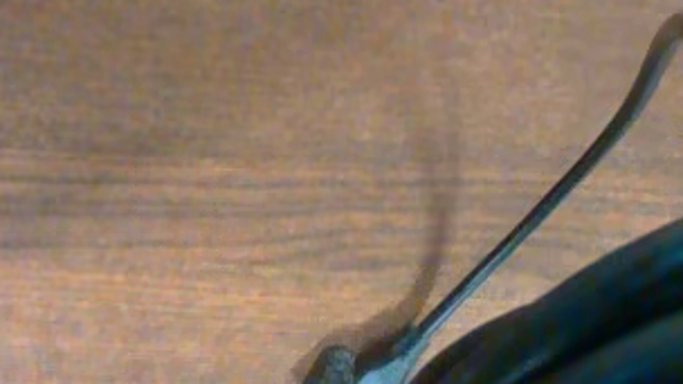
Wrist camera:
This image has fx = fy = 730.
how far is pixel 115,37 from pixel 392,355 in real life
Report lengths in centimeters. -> 14.8
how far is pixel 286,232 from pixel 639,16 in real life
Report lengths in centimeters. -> 17.6
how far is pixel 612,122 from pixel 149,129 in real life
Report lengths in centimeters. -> 18.1
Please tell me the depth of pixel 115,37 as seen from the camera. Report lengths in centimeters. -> 25.9
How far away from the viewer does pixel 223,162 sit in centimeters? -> 26.2
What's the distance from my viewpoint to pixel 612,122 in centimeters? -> 29.2
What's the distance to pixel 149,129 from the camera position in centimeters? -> 25.8
